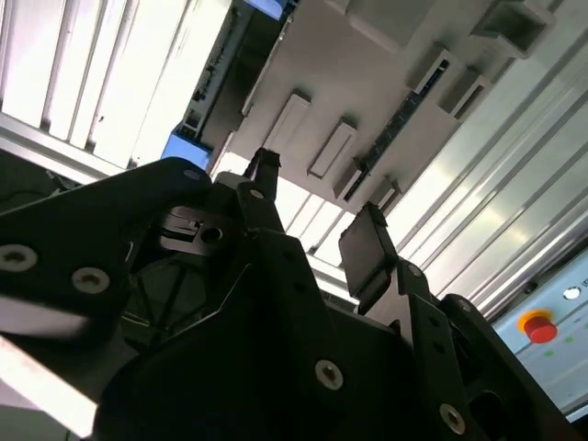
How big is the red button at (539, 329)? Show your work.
True size ≈ 2.9 cm
Edge pixels: (530, 340), (549, 320)
Size in the image = √((549 − 530)² + (340 − 320)²) = 28 px
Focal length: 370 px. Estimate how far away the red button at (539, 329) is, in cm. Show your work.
Distance = focal length × true size / size in the image = 370 × 2.9 / 28 = 38.3 cm
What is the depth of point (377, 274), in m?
0.126
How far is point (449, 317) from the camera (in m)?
0.112
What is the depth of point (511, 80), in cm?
30.2
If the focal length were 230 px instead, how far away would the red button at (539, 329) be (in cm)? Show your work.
Distance = focal length × true size / size in the image = 230 × 2.9 / 28 = 23.8 cm
